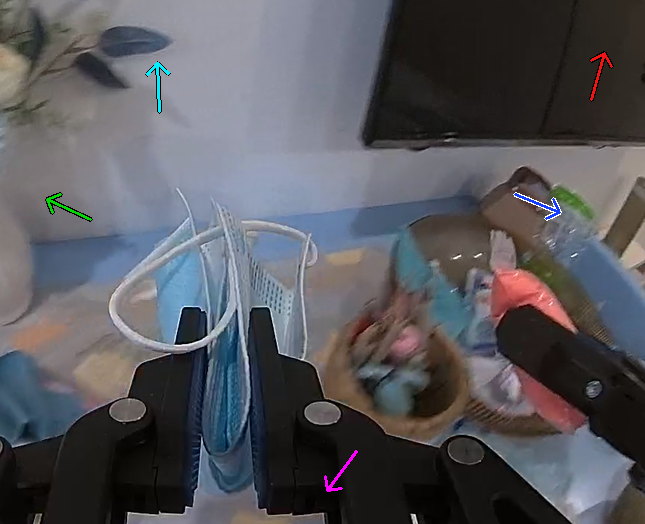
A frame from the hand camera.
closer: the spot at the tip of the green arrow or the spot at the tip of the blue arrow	The spot at the tip of the green arrow
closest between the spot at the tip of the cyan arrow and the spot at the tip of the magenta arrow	The spot at the tip of the magenta arrow
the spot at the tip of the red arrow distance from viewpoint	45.7 cm
